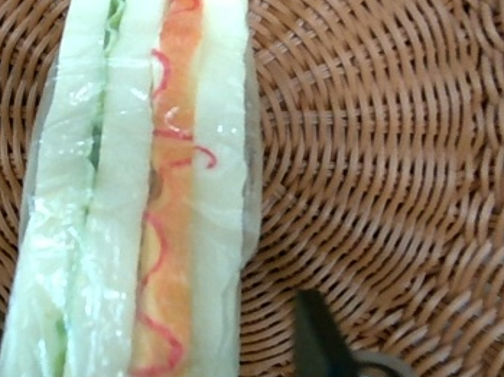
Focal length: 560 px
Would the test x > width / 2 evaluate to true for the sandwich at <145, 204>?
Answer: no
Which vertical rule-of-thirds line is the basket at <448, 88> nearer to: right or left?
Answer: right
